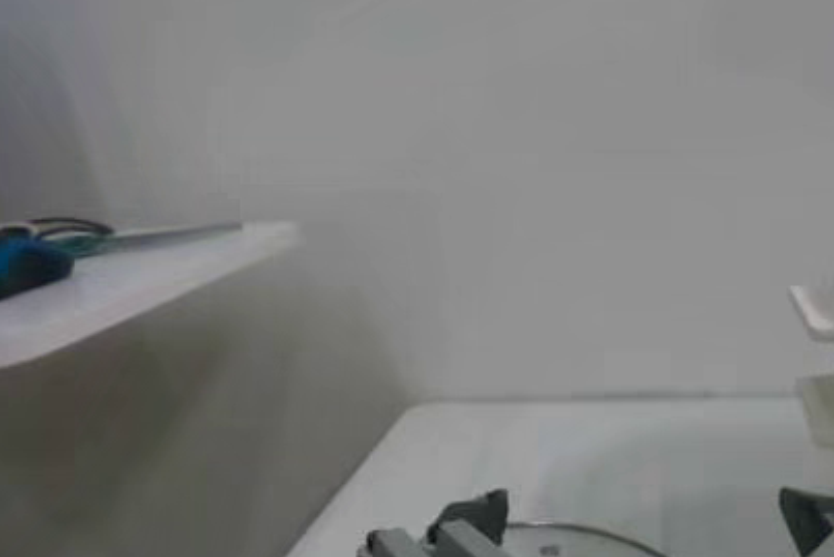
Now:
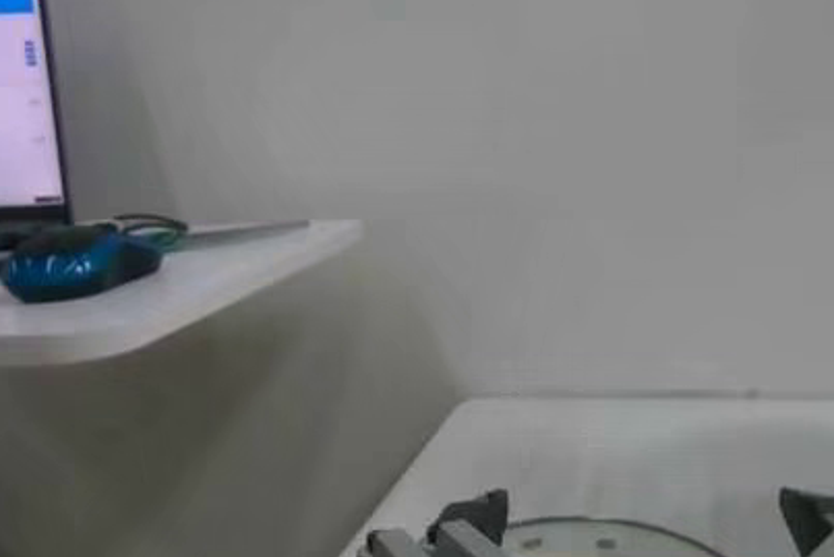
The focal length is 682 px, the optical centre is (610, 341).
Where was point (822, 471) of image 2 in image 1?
[771, 469]
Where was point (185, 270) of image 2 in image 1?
[99, 275]
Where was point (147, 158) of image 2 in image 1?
[70, 158]
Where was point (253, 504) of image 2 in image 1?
[193, 518]
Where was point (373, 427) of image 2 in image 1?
[318, 435]
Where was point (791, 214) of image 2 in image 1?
[738, 212]
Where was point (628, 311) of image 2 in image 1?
[577, 312]
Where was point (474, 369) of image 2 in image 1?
[422, 374]
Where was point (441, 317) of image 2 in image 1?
[386, 321]
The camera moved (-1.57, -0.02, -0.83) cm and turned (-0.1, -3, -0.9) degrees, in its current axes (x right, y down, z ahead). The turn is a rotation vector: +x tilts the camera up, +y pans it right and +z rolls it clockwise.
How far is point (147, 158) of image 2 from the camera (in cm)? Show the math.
In image 1: (70, 158)
Lens distortion: too large to triangulate
Depth ≈ 71.6 cm
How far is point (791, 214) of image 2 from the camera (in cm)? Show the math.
In image 1: (738, 212)
Lens distortion: small
Without the rotation = (738, 212) rotated by (0.1, 3, 0.9) degrees = (777, 212)
Parallax in x = 777 - 791 = -14 px
Pixels from centre = 777 - 610 = 167 px
Depth = (focal length · move right - pixels from centre · move ahead) / parallax = (682 · (-1.57) - 167 · (-0.83)) / (-14) = (-1070.74 - (-138.61)) / (-14) = -932.13 / (-14) = 66.6 cm
